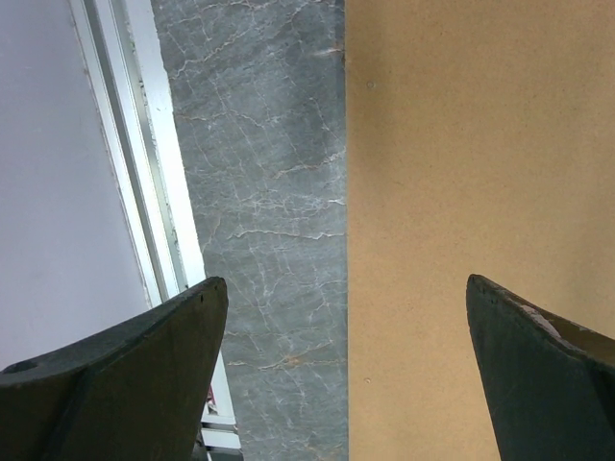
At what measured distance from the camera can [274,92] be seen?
0.731 ft

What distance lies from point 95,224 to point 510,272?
11.05 inches

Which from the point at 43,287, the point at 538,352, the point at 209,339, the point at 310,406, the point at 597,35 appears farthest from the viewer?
the point at 310,406

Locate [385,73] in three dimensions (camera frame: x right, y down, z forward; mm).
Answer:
(39, -77, 202)

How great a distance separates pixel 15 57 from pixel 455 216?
26.1cm

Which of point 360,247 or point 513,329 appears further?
point 360,247

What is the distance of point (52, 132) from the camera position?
10.74 inches

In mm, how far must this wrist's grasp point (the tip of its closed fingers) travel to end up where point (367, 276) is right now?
104

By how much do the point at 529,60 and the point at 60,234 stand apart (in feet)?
0.953

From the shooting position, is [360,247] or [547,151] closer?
[547,151]

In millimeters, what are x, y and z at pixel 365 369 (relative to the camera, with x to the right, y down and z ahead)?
(40, 94, 279)

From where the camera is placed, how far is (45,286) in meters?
0.273

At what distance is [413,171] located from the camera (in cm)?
21.8

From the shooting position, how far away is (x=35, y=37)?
25.8 centimetres

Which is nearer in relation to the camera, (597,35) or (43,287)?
(597,35)

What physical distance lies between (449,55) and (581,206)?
0.345ft

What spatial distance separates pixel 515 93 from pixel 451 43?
0.129 ft

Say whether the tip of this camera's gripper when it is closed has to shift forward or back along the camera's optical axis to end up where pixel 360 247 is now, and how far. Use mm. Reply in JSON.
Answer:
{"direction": "forward", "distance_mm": 95}

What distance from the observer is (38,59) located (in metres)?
0.262

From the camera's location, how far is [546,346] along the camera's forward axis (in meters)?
0.082

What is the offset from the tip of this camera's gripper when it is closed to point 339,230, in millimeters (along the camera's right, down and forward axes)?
(6, -19, 98)

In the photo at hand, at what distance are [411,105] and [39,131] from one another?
8.69 inches

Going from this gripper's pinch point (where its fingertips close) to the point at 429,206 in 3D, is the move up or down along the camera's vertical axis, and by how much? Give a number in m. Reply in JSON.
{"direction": "up", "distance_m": 0.033}

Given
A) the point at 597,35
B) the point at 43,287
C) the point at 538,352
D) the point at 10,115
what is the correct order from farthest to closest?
the point at 43,287
the point at 10,115
the point at 597,35
the point at 538,352

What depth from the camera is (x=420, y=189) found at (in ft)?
0.725

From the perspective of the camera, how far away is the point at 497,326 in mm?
111

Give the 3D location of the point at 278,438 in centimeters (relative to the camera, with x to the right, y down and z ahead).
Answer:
(-2.3, 16.5, 33.2)
